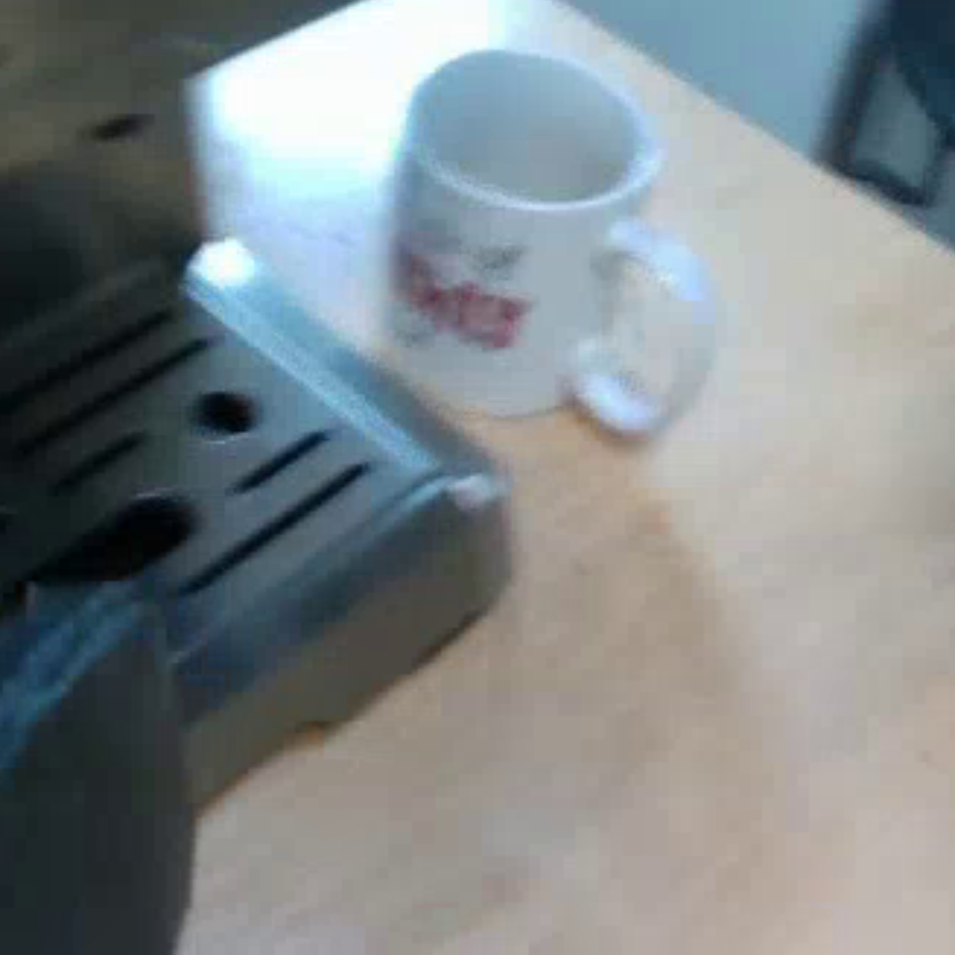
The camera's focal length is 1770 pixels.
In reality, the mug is 9.5 centimetres wide.
